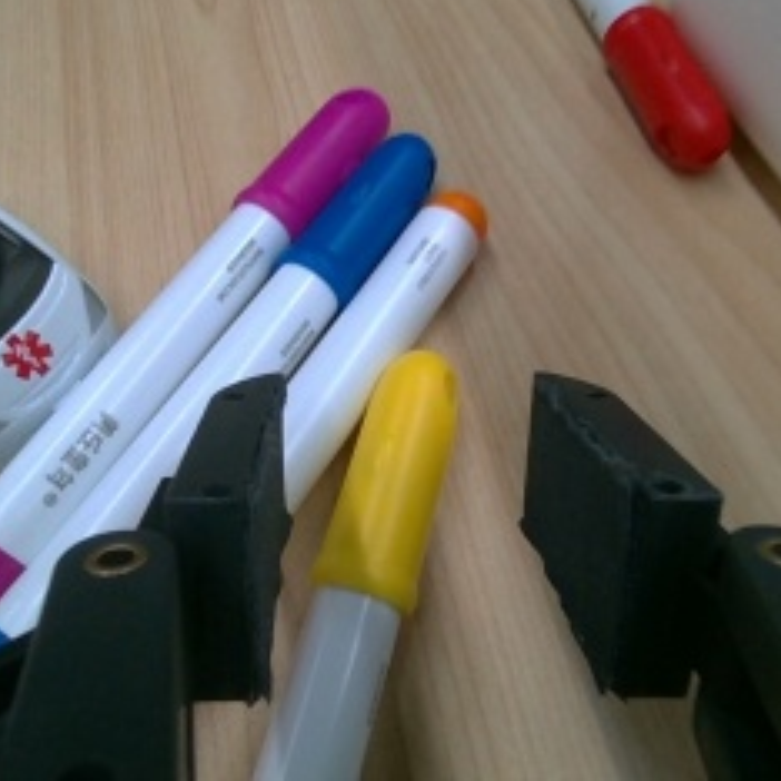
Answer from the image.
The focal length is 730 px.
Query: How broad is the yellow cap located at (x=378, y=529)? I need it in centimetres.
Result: 1.5 cm.
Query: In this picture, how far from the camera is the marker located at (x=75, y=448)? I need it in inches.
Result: 4.8 in.
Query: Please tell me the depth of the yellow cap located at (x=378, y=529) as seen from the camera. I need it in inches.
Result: 4.5 in.
